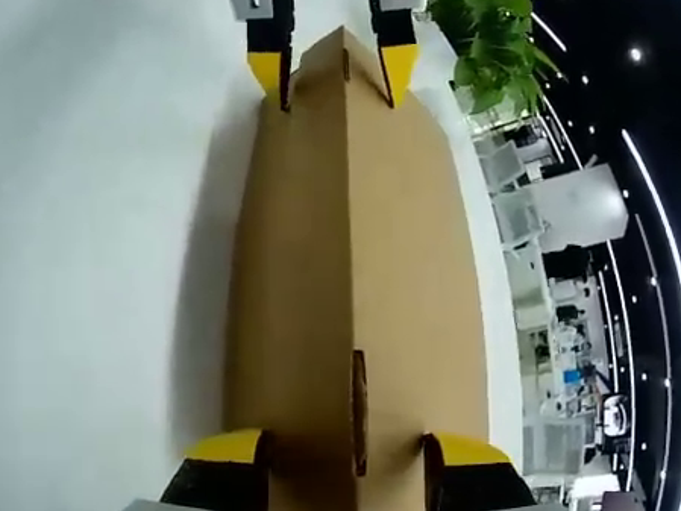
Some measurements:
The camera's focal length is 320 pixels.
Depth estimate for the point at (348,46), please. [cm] 17.7
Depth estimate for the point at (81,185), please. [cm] 11.4
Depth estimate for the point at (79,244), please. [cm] 10.9
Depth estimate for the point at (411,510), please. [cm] 9.3
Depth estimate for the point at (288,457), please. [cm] 9.7
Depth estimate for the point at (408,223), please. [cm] 15.2
